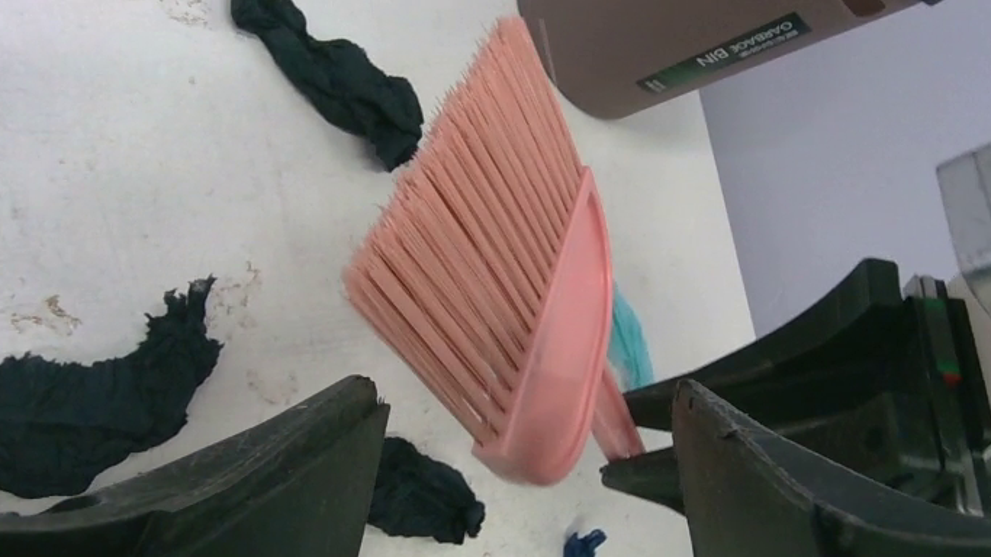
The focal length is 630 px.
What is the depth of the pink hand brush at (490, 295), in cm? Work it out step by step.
True size ≈ 10.8 cm
Endpoints: (432, 127), (555, 480)
Size in pixels = √((555 - 432)² + (480 - 127)²) = 374 px
Depth = focal length × true size / size in pixels = 630 × 10.8 / 374 = 18.2 cm
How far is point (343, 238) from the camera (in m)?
0.341
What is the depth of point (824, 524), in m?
0.067
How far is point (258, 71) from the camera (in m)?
0.322
